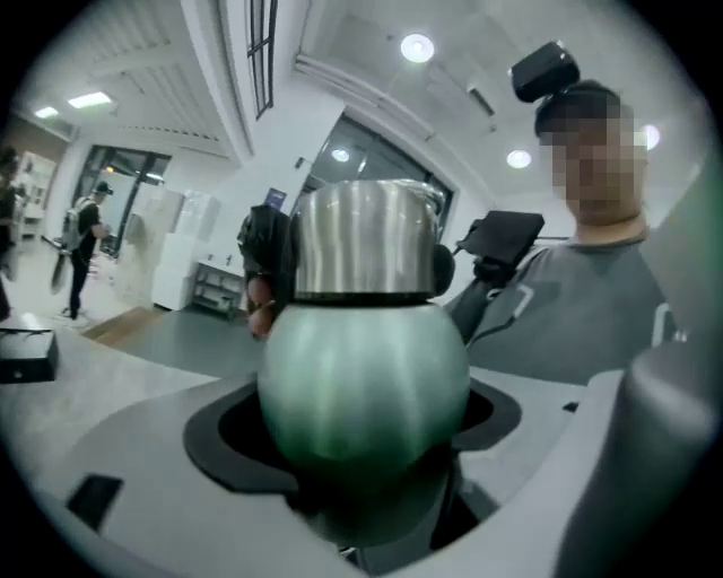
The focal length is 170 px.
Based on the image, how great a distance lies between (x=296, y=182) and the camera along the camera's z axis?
2581mm

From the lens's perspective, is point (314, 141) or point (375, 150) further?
point (375, 150)

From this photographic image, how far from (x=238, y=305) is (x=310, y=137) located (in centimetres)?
327.3

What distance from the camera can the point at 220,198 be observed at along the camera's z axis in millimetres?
2122

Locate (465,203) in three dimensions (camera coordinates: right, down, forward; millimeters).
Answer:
(3045, -2375, 4192)

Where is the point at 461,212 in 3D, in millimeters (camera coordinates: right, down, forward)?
(2838, -2058, 4177)

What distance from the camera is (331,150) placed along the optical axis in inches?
116.77

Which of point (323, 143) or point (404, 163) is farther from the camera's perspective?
point (404, 163)

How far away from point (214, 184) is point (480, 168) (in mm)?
5955

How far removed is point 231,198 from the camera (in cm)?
219.1

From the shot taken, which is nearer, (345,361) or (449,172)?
(345,361)

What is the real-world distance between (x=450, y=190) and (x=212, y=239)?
18.983 feet

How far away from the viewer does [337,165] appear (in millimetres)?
3072

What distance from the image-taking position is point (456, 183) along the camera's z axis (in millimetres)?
3945

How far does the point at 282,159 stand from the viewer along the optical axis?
239.7 centimetres

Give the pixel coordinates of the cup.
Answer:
(362, 378)

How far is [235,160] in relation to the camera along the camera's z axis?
1.96 metres

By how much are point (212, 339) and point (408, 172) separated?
5.10m

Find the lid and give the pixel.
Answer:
[364,244]
